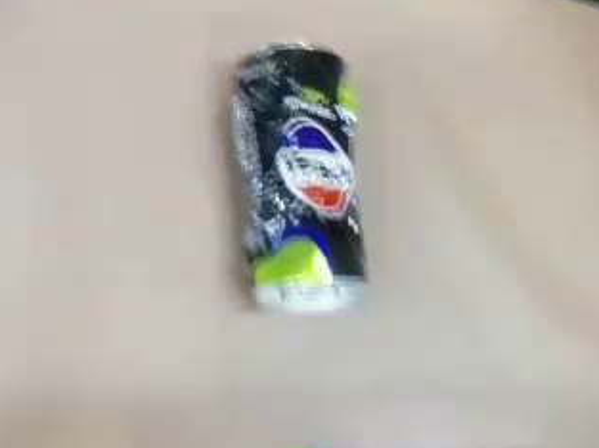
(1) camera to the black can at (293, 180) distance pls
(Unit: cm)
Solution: About 33.2 cm
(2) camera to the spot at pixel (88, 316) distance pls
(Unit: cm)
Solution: About 33.8 cm
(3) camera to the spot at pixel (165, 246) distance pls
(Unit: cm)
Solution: About 35.7 cm
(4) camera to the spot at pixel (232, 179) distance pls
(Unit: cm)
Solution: About 37.4 cm
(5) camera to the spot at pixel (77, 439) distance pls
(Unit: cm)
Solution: About 32.4 cm
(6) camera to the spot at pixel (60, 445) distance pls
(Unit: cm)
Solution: About 32.1 cm
